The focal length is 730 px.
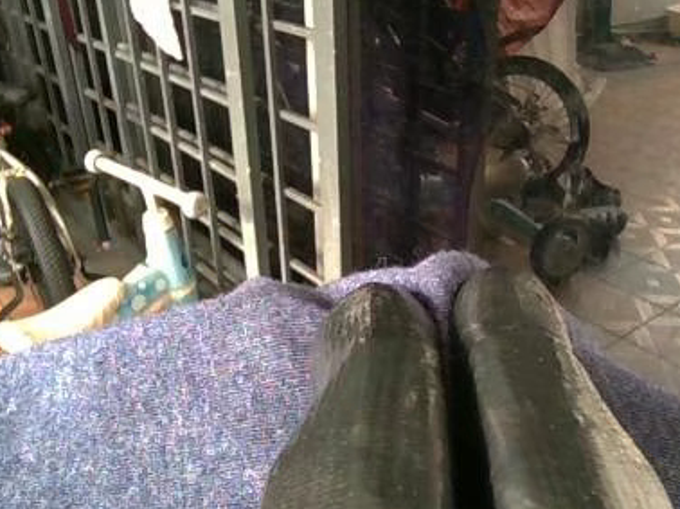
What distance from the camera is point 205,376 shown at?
108 mm

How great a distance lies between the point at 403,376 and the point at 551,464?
0.050 ft

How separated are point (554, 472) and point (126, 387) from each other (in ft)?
0.235

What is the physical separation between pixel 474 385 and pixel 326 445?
1.7 centimetres

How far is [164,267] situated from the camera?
1.108 m

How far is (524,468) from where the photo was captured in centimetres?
6.1

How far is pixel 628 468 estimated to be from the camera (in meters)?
0.059

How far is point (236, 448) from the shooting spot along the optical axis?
99 mm

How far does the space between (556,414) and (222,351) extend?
59 millimetres

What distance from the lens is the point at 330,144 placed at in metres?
0.966

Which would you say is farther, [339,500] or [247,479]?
[247,479]

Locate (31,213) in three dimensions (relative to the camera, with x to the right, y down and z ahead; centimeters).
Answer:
(-51.4, -6.9, 124.7)

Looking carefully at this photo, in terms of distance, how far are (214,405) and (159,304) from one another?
3.465 feet

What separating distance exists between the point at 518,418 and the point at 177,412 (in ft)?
0.187

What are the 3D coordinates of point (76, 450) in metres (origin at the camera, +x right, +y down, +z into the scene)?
(-0.037, 0.028, 0.106)

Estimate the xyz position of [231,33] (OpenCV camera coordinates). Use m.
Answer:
(-0.141, -0.287, 0.959)

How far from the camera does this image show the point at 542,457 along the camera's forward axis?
61 mm

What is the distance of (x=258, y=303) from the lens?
116 millimetres

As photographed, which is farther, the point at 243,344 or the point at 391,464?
the point at 243,344

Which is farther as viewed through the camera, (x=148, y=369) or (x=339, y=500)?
(x=148, y=369)

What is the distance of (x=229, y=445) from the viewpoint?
10.0 centimetres
